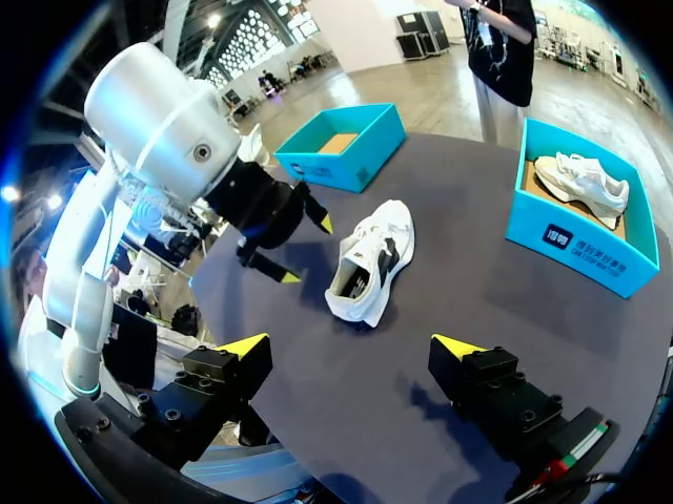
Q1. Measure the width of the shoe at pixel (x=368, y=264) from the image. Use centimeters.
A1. 12.9

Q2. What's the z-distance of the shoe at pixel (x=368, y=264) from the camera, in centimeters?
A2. 38.0

